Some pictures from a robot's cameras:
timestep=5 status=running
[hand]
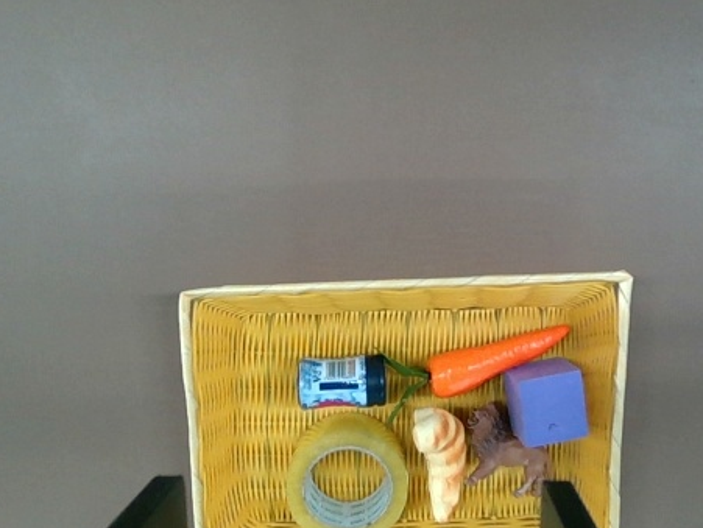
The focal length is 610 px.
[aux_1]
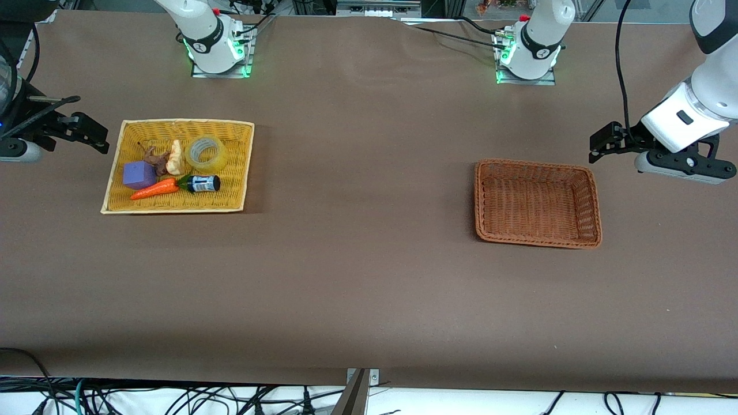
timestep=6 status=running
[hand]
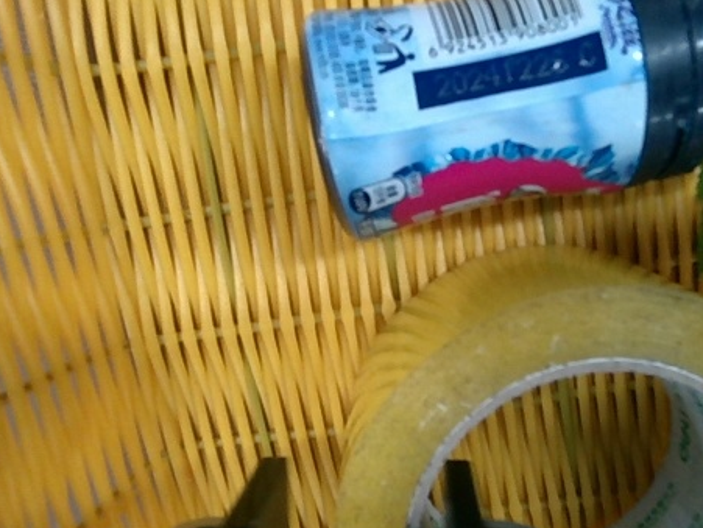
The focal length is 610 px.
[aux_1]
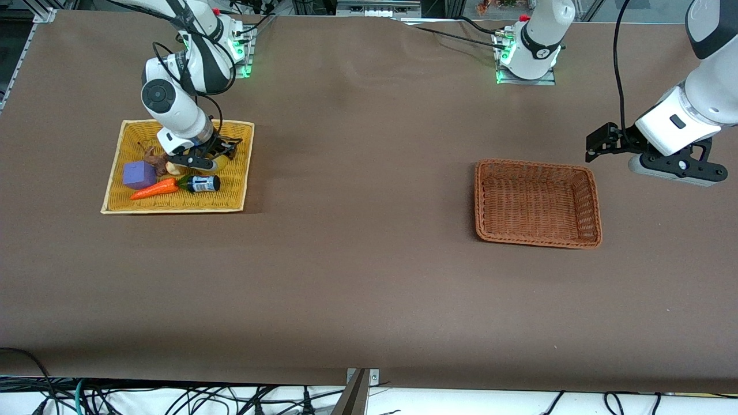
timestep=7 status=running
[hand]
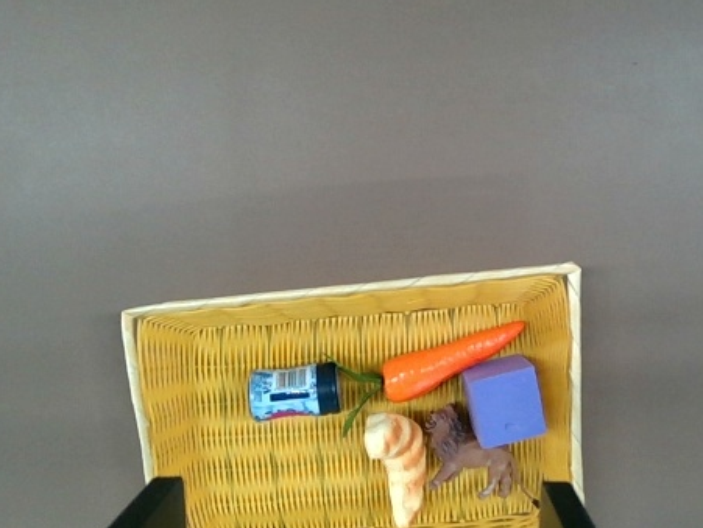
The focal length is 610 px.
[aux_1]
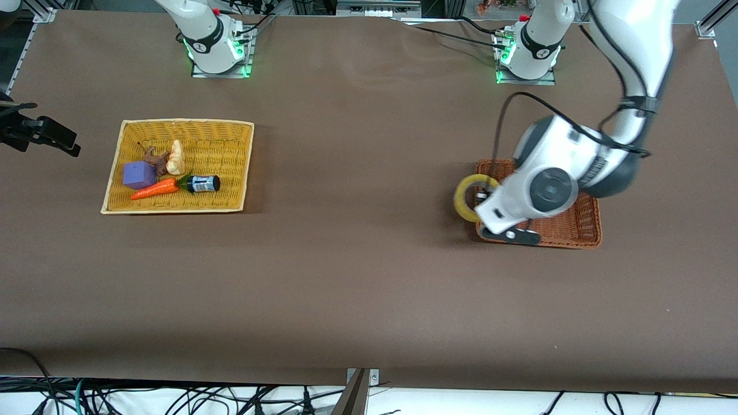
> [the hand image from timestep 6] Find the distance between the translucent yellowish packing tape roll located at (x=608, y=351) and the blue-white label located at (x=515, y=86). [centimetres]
5 cm
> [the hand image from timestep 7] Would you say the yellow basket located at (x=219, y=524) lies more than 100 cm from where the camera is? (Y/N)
N
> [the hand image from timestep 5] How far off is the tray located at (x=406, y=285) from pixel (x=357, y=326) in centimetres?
9 cm
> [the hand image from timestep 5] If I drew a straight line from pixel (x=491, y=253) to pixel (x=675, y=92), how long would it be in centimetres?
23 cm
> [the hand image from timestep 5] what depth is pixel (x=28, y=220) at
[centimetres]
59 cm
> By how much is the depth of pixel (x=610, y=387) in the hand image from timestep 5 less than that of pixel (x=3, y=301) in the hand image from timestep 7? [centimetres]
8 cm
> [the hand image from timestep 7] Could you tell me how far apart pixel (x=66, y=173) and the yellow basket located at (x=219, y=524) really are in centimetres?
36 cm
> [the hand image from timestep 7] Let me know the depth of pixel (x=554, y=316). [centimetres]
52 cm
